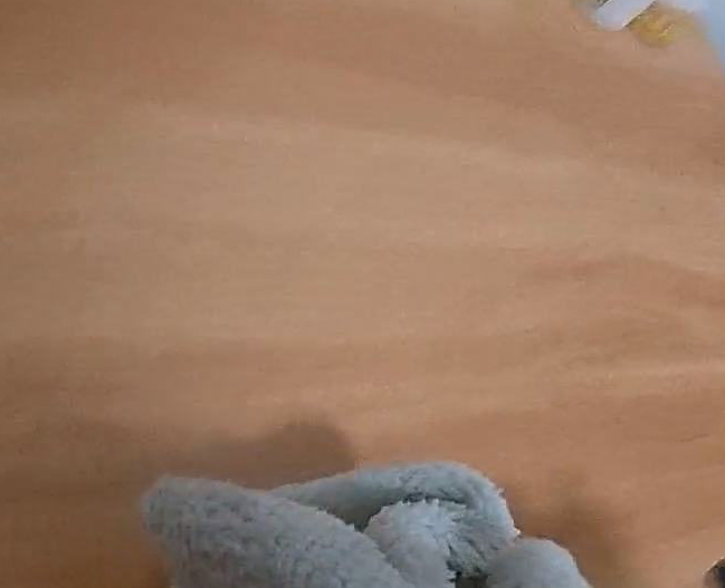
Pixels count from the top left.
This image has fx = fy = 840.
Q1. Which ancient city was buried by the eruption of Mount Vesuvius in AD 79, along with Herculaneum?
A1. Pompeii

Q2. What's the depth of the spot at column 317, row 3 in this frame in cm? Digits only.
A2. 28.9

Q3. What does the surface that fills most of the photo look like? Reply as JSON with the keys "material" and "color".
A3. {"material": "wood or wood-look", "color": "light brown"}

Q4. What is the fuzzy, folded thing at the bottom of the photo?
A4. It looks like a soft, fluffy piece of grey fabric, such as a towel or cloth.

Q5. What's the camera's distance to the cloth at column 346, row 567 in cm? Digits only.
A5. 10.8

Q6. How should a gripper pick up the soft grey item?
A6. Pinch a raised fold and lift gently.

